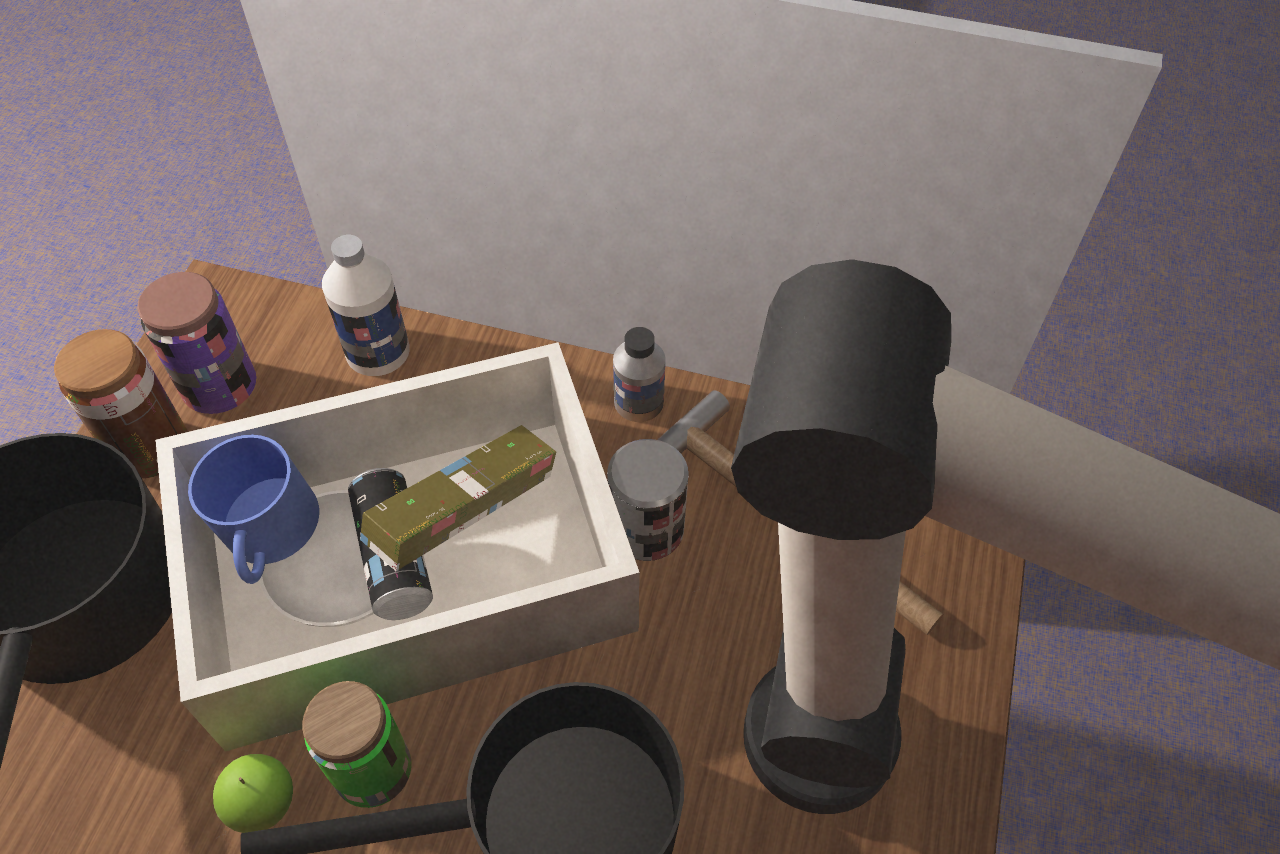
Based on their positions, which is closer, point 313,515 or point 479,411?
point 313,515

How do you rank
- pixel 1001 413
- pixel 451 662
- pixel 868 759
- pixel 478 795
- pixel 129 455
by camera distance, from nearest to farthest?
pixel 1001 413 → pixel 868 759 → pixel 478 795 → pixel 451 662 → pixel 129 455

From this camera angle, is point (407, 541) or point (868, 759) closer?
point (868, 759)

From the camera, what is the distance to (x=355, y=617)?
1022 mm

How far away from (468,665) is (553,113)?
0.66 m

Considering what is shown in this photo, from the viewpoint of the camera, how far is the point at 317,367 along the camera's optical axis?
4.070ft

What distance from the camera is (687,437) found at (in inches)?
45.87

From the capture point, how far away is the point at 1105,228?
102.24 inches

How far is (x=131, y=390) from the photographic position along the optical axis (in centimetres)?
105.8

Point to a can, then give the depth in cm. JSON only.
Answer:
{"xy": [650, 496], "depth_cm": 102.4}

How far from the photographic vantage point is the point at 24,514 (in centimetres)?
111.3

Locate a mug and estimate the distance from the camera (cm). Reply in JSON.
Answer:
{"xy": [247, 490], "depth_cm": 109.0}

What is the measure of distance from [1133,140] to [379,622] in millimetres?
2383

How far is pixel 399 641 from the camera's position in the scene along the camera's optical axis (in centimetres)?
93.7

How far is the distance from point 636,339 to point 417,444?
0.801 feet

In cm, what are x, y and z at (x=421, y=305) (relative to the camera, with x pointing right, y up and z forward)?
(-32.6, 18.1, 170.9)

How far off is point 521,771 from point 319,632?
23.4 cm

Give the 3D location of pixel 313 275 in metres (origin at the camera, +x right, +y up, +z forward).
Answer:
(-0.714, 0.331, 2.504)

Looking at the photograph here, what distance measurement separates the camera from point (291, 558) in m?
1.09
